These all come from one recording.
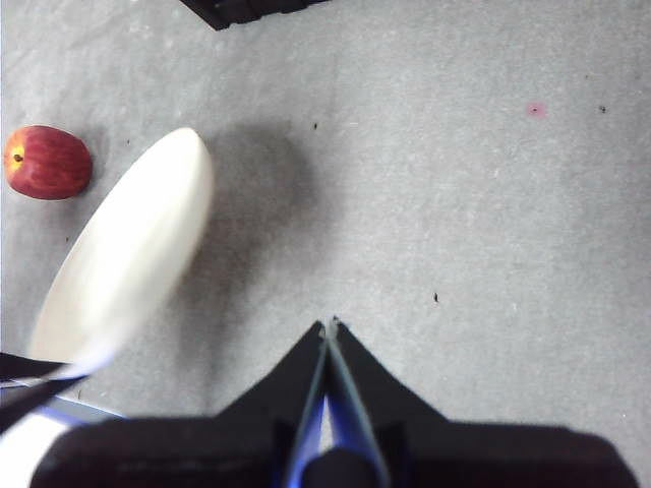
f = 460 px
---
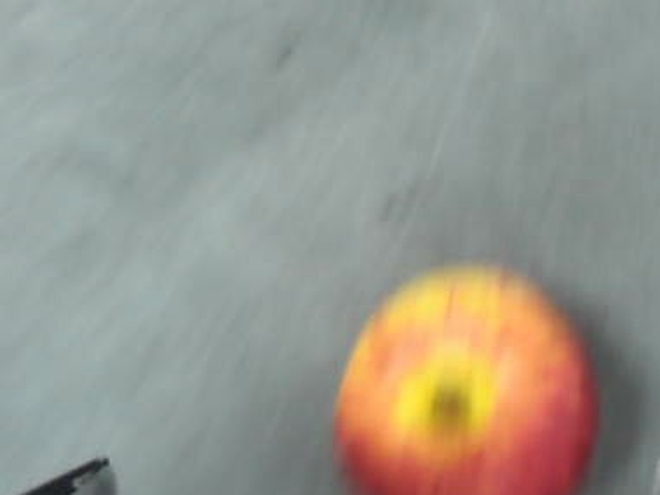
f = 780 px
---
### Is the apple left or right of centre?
Right.

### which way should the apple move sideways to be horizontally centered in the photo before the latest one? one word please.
Right.

